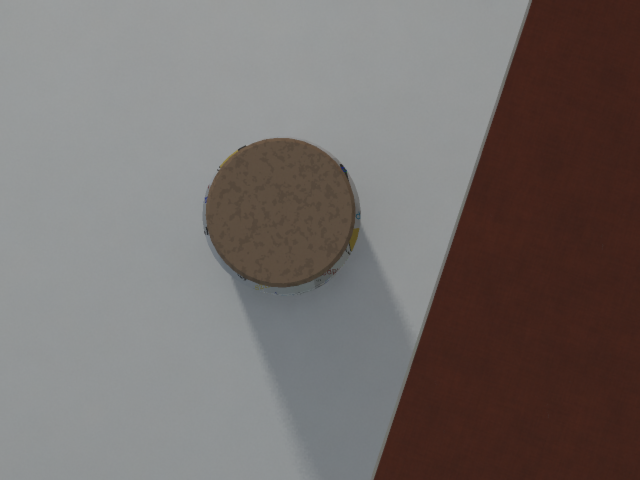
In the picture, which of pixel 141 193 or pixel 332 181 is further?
pixel 141 193

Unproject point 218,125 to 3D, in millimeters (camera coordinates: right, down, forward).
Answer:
(-64, -72, 748)

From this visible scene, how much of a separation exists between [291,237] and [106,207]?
0.545 feet

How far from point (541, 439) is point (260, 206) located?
104.1cm

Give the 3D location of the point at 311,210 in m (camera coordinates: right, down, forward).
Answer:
(-0.005, -0.016, 0.631)

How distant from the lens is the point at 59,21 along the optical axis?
0.752 m

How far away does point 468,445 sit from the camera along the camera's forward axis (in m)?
1.578

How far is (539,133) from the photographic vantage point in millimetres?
1602

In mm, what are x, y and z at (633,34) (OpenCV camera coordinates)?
(425, -279, 1611)

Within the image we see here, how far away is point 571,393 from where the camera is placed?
158.2 centimetres

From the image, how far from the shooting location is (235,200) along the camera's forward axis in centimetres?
63.1

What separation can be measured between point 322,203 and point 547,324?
39.83 inches

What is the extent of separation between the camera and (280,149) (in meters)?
0.633

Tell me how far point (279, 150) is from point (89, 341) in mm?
197

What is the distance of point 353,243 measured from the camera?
0.649 meters

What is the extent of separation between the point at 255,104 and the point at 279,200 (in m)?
0.135

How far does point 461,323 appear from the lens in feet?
5.208

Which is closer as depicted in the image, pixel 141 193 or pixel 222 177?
pixel 222 177

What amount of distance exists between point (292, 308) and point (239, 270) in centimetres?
11.8

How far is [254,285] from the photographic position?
0.647m

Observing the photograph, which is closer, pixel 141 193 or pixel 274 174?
pixel 274 174
